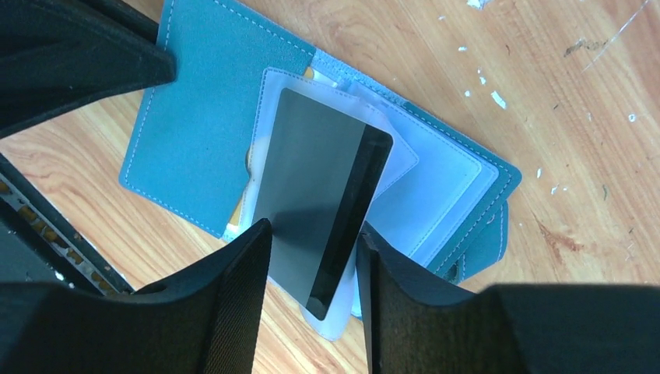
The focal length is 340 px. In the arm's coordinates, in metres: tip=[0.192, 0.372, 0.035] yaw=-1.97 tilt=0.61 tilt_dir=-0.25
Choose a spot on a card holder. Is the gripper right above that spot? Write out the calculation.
Card holder: at (202, 117)
Going straight down, the gripper lands at: (313, 229)
Error right in the picture ≈ -0.050 m
Error up in the picture ≈ 0.048 m
Picture right, in the arm's axes = (cos(yaw), sin(yaw)) = (cos(-1.97), sin(-1.97)) = (-0.389, -0.921)
Picture up, in the arm's axes = (-sin(yaw), cos(yaw)) = (0.921, -0.389)
Move = error right · picture right + error up · picture up = -0.050 · (-0.389, -0.921) + 0.048 · (0.921, -0.389) = (0.064, 0.027) m
New position = tip + move = (0.192, 0.372) + (0.064, 0.027) = (0.256, 0.399) m
Length of the move = √(0.064² + 0.027²) = 0.069 m
Lined up (within 0.02 m)? 0.069 ≥ 0.02, so no
